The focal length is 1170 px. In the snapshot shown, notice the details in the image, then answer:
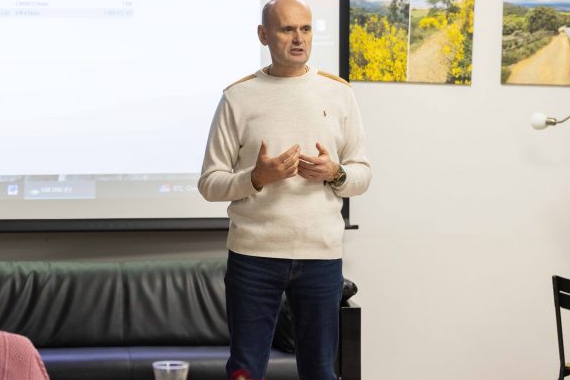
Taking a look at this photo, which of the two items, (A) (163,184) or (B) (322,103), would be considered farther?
(A) (163,184)

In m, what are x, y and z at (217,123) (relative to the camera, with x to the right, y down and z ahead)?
(-0.22, -0.21, 3.73)

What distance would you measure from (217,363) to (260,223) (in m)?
1.43

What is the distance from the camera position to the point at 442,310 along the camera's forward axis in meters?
6.01

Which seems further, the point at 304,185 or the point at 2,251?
the point at 2,251

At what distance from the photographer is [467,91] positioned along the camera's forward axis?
594 centimetres

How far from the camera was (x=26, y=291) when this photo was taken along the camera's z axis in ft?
17.5

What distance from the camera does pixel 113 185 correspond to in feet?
18.1

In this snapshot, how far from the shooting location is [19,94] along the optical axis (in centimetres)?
545

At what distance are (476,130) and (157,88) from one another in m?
1.64

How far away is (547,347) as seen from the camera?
608 centimetres

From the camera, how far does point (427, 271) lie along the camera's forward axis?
5988 mm

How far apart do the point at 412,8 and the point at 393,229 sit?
1110 mm

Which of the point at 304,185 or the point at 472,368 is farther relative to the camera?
the point at 472,368

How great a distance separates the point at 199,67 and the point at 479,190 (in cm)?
158

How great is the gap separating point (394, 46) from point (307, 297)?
246cm

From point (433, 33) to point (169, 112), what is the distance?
4.58 ft

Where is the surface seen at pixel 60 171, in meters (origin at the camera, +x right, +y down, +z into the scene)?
(-1.06, -0.09, 5.48)

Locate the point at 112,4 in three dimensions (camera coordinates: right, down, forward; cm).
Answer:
(-81, -87, 547)

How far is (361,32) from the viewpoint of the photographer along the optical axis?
19.1 feet

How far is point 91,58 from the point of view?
548cm
